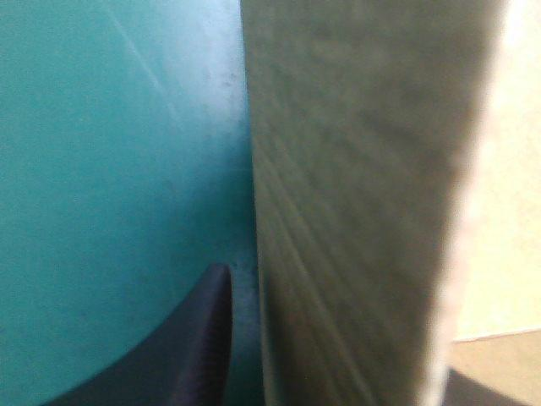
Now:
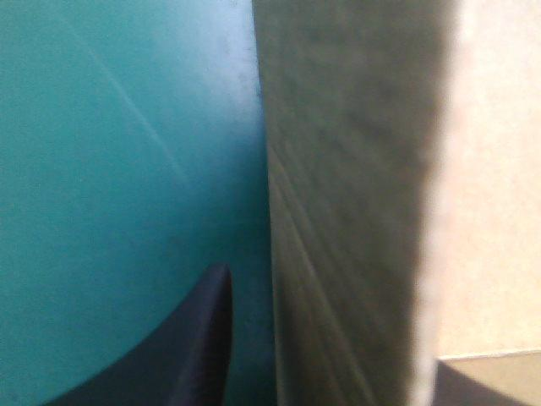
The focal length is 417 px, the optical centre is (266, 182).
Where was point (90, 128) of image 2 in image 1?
[94, 70]
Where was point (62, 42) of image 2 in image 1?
out of view
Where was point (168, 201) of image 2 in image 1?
[163, 144]
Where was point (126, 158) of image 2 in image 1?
[126, 100]
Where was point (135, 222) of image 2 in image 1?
[130, 161]
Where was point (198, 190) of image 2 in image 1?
[191, 136]
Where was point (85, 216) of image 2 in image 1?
[83, 152]
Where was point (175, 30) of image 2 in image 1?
out of view
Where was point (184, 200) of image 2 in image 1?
[178, 144]
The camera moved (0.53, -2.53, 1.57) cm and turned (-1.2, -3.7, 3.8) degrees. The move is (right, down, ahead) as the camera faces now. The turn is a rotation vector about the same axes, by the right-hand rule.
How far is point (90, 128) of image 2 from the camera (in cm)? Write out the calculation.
Match in image 1: (94, 70)
Lens distortion: small
Without the rotation = (94, 70) rotated by (1.2, 3.7, -3.8) degrees = (117, 74)
Shift in y = 74 - 128 = -54 px
Pixels from centre = 74 - 182 = -108 px
Depth = (focal length * move down - pixels from centre * move ahead) / shift = (417 * (-2.53) - (-108) * 1.57) / (-54) = (-1055.01 - (-169.56)) / (-54) = -885.45 / (-54) = 16.4 cm
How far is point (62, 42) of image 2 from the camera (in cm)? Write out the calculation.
Match in image 1: out of view, so can't triangulate
Depth by eye: about 15.9 cm
